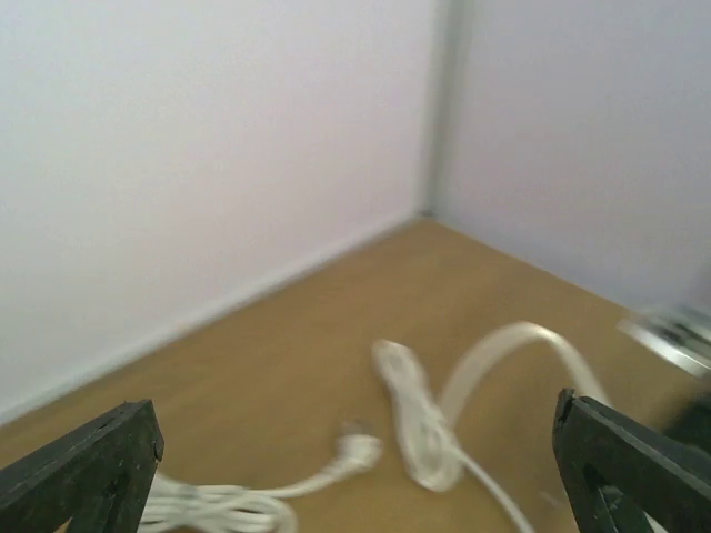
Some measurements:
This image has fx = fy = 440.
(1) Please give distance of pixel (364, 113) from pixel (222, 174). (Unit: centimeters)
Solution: 24.9
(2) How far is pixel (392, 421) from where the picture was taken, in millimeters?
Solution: 462
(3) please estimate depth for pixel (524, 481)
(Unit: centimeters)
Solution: 40.9
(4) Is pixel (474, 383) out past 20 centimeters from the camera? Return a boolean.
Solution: true
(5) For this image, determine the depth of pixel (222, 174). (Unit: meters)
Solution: 0.536
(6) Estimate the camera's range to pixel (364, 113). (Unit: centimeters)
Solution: 66.2
